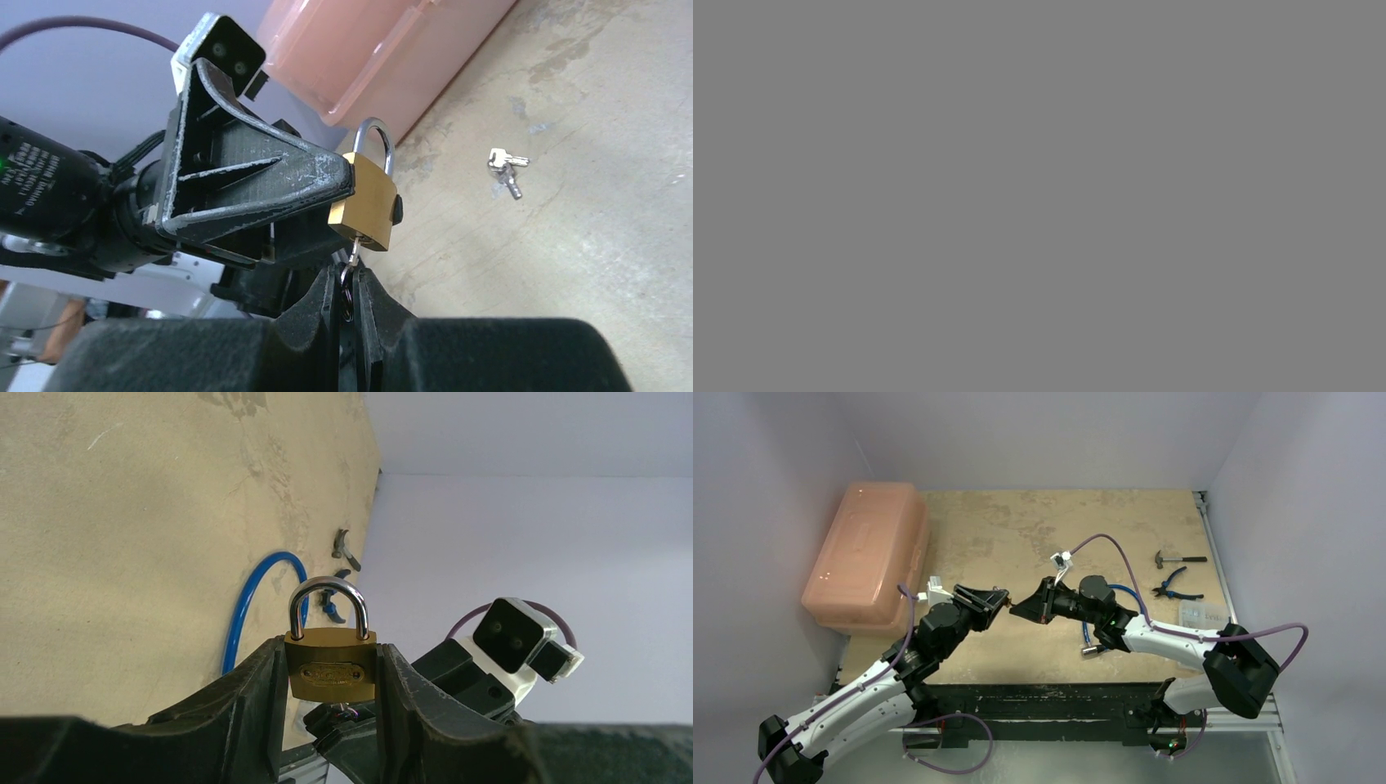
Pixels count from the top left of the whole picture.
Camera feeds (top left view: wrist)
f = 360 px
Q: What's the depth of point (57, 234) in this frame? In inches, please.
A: 7.8 in or so.
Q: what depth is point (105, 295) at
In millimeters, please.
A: Roughly 898 mm.
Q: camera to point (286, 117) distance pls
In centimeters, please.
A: About 63.4 cm.
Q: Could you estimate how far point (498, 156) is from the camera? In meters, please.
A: Roughly 0.360 m.
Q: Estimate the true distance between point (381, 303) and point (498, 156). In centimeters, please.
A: Roughly 30.9 cm.
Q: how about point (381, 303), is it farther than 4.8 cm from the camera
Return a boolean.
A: True
